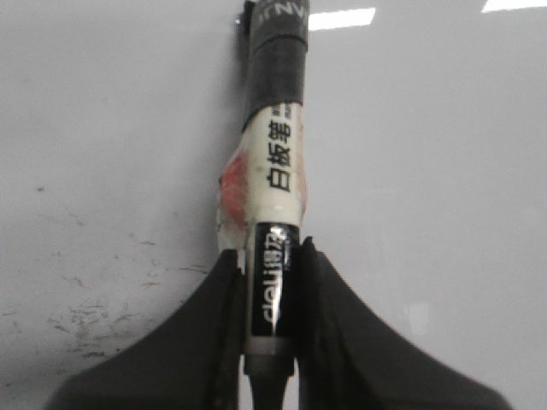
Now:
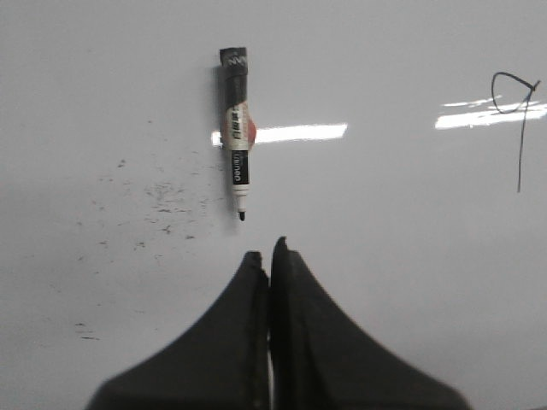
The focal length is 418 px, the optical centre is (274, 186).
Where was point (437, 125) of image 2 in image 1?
out of view
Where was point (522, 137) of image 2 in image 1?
out of view
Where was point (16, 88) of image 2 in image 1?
out of view
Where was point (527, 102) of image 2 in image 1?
out of view
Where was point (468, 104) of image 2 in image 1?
out of view
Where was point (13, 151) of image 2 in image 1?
out of view
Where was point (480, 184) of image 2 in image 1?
out of view
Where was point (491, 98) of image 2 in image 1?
out of view
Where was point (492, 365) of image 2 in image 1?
out of view
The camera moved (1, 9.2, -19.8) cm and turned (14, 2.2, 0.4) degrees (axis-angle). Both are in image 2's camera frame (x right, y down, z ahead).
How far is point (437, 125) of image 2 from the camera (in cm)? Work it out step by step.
In image 1: out of view, so can't triangulate
Estimated depth: about 39.6 cm
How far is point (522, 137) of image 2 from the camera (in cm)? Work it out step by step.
In image 1: out of view, so can't triangulate
Estimated depth: about 41.4 cm
